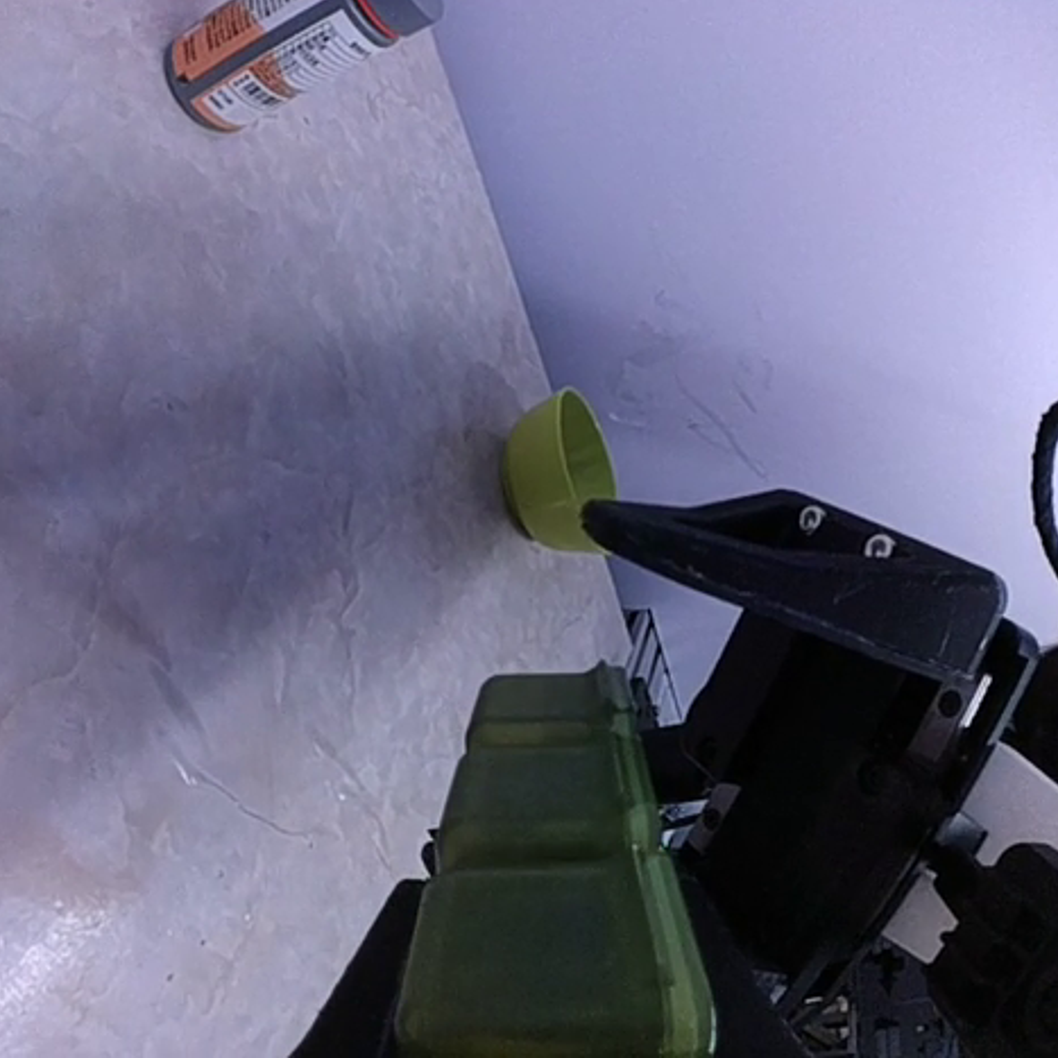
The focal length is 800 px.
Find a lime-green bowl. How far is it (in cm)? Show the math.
Pixel: (558, 467)
Edge pixels: (559, 393), (559, 549)
Span in the image = 549 − 393 = 156 px
Real span ≈ 10.0 cm
Depth = focal length × real span ÷ span in the image = 800 × 10.0 ÷ 156 = 51.3 cm
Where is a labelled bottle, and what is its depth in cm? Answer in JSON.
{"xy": [295, 28], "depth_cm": 25.5}
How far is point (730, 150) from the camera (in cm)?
63.3
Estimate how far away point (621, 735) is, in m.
0.100
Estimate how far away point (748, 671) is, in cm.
18.2
